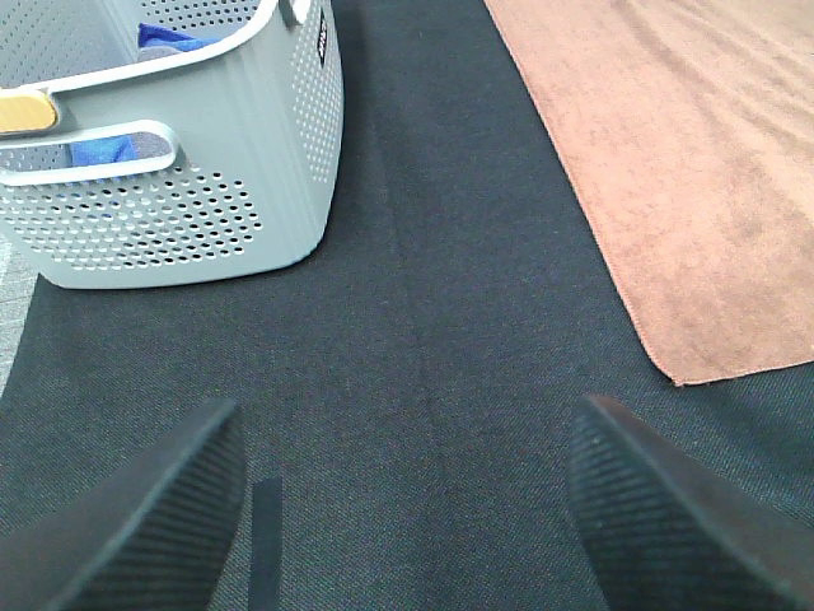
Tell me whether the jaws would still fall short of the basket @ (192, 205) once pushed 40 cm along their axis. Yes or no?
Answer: no
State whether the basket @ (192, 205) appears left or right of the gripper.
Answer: left
